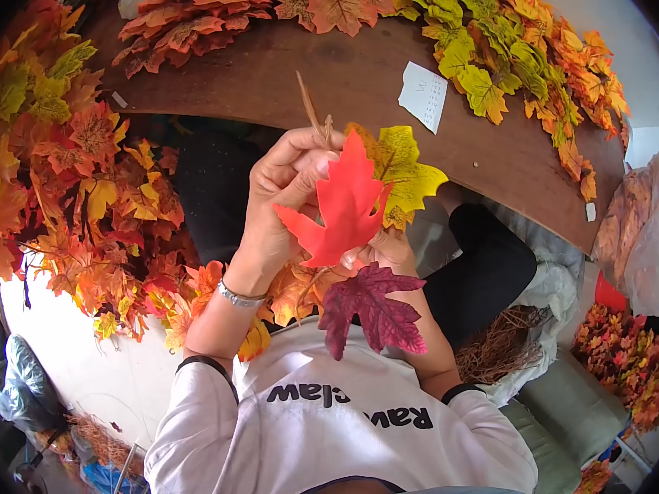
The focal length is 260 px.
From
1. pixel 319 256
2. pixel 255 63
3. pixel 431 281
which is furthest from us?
pixel 431 281

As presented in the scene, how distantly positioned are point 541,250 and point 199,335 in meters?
0.818

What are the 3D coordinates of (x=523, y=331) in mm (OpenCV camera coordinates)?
(750, 325, 731)

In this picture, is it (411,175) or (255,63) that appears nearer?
(411,175)

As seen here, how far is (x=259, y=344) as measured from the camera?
1.184ft

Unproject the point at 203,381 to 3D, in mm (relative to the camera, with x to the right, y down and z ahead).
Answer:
(-141, 151, 231)

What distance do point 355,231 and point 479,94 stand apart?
0.320 metres

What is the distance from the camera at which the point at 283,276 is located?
27.5 centimetres

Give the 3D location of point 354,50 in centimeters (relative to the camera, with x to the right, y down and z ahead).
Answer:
(3.4, -26.9, 27.0)

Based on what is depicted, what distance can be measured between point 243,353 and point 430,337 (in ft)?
0.923

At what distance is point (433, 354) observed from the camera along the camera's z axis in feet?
1.070

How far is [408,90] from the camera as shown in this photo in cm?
28.6

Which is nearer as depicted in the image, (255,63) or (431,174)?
(431,174)

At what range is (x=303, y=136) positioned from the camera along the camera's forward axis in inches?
6.54

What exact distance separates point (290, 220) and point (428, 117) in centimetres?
25.5

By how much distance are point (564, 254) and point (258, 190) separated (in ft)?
2.817

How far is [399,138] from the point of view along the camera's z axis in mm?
179

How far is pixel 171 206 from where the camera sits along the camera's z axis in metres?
0.359

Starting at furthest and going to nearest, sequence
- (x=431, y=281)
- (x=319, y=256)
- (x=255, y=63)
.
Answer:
(x=431, y=281) → (x=255, y=63) → (x=319, y=256)

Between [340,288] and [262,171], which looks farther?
[340,288]

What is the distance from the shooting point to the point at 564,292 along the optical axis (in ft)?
1.563

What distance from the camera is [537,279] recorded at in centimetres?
52.4

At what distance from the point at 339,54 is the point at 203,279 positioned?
34.2 centimetres
